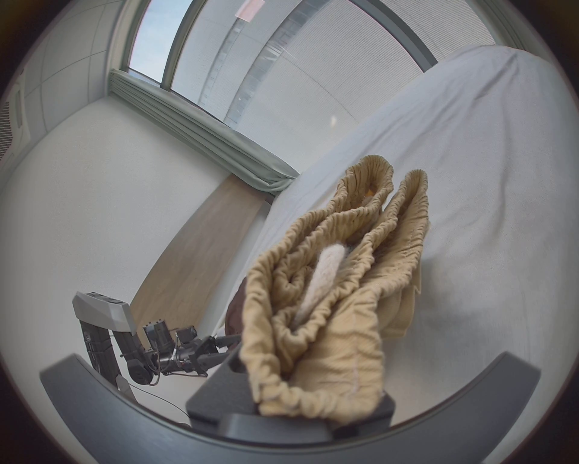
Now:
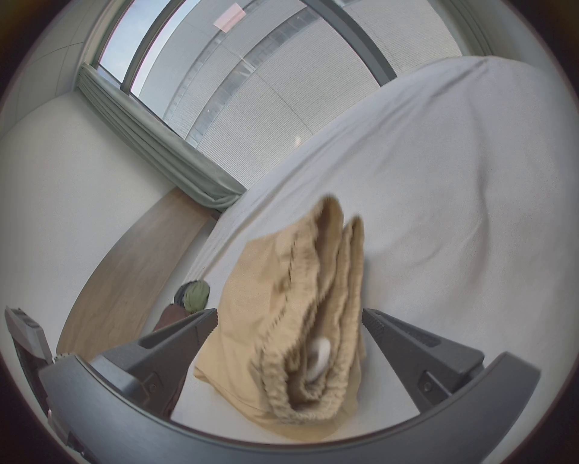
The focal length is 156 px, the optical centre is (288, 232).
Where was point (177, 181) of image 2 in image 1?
[232, 168]
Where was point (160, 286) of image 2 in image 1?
[226, 263]
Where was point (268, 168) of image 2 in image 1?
[319, 152]
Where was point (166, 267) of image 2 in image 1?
[230, 246]
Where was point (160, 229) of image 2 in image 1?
[222, 213]
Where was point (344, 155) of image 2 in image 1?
[407, 147]
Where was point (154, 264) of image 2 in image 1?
[220, 243]
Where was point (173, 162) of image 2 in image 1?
[228, 151]
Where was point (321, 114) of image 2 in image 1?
[368, 98]
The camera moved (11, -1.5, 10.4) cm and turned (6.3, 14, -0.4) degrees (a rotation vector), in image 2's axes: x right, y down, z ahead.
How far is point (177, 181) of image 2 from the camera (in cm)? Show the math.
Same point in image 1: (232, 168)
Lens distortion: too large to triangulate
Estimated depth ≈ 104.9 cm
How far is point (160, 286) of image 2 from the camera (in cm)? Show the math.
Same point in image 1: (226, 263)
Lens distortion: too large to triangulate
Estimated depth ≈ 72.9 cm
